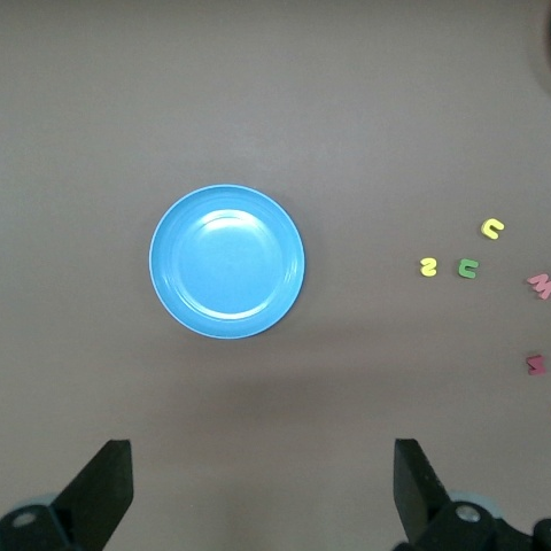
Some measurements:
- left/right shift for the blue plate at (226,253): 0.077m to the left
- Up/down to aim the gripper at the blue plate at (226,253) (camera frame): up
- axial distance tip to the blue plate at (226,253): 0.425m
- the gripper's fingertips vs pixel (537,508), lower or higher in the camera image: higher
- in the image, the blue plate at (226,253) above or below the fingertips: above
